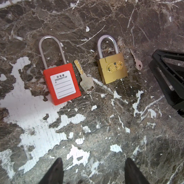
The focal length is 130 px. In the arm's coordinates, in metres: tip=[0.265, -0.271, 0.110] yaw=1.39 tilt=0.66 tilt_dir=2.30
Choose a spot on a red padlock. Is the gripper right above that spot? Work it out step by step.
Red padlock: pixel (62, 84)
Going straight down, the gripper lands at: (62, 133)
Error right in the picture ≈ -0.005 m
Error up in the picture ≈ 0.065 m
Picture right, in the arm's axes = (cos(yaw), sin(yaw)) = (cos(1.39), sin(1.39)) = (0.180, 0.984)
Picture up, in the arm's axes = (-sin(yaw), cos(yaw)) = (-0.984, 0.180)
Move = error right × picture right + error up × picture up = -0.005 × (0.180, 0.984) + 0.065 × (-0.984, 0.180) = (-0.065, 0.007) m
Goal = tip + move = (0.265, -0.271) + (-0.065, 0.007) = (0.200, -0.264) m
Distance to move = √((-0.065)² + 0.007²) = 0.065 m
Lined up (within 0.02 m)? 0.065 ≥ 0.02, so no
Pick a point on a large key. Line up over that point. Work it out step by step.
Large key: pixel (84, 76)
Going straight down, the gripper lands at: (62, 133)
Error right in the picture ≈ 0.033 m
Error up in the picture ≈ 0.080 m
Picture right, in the arm's axes = (cos(yaw), sin(yaw)) = (cos(1.39), sin(1.39)) = (0.180, 0.984)
Picture up, in the arm's axes = (-sin(yaw), cos(yaw)) = (-0.984, 0.180)
Move = error right × picture right + error up × picture up = 0.033 × (0.180, 0.984) + 0.080 × (-0.984, 0.180) = (-0.073, 0.047) m
Goal = tip + move = (0.265, -0.271) + (-0.073, 0.047) = (0.192, -0.224) m
Distance to move = √((-0.073)² + 0.047²) = 0.087 m
Lined up already (within 0.02 m)? 0.087 ≥ 0.02, so no
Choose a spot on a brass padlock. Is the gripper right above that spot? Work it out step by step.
Brass padlock: pixel (112, 69)
Going straight down, the gripper lands at: (62, 133)
Error right in the picture ≈ 0.077 m
Error up in the picture ≈ 0.091 m
Picture right, in the arm's axes = (cos(yaw), sin(yaw)) = (cos(1.39), sin(1.39)) = (0.180, 0.984)
Picture up, in the arm's axes = (-sin(yaw), cos(yaw)) = (-0.984, 0.180)
Move = error right × picture right + error up × picture up = 0.077 × (0.180, 0.984) + 0.091 × (-0.984, 0.180) = (-0.076, 0.092) m
Goal = tip + move = (0.265, -0.271) + (-0.076, 0.092) = (0.189, -0.179) m
Distance to move = √((-0.076)² + 0.092²) = 0.119 m
Lined up (within 0.02 m)? 0.119 ≥ 0.02, so no
